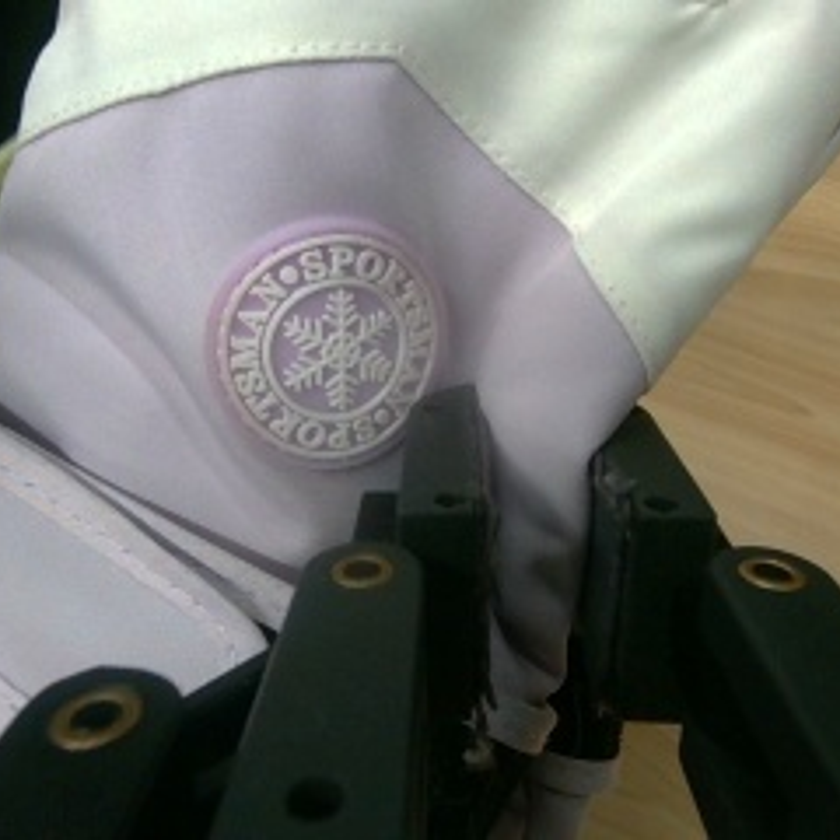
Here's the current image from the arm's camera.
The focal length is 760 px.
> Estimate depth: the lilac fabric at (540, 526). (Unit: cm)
9.1 centimeters from the camera.
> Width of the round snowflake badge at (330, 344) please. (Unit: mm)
24 millimeters or so.
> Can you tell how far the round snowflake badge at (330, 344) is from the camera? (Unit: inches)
It's about 3.4 inches away.
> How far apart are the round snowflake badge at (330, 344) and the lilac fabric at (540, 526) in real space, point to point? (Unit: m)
About 0.033 meters.
